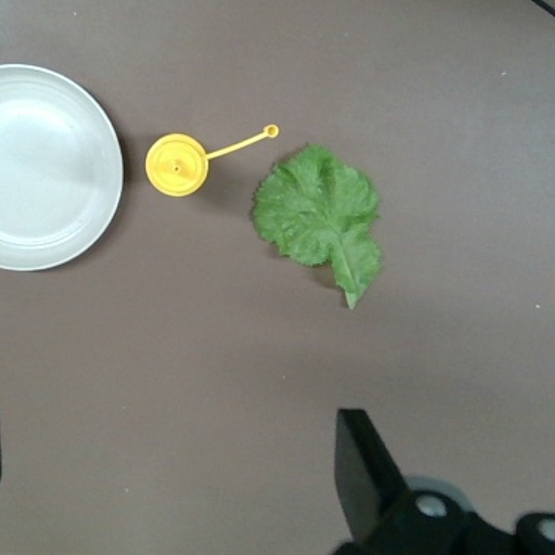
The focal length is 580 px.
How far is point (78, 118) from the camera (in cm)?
56.2
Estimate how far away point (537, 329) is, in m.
0.619
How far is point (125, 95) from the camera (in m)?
0.571
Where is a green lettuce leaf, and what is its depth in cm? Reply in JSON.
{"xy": [317, 203], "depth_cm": 57.9}
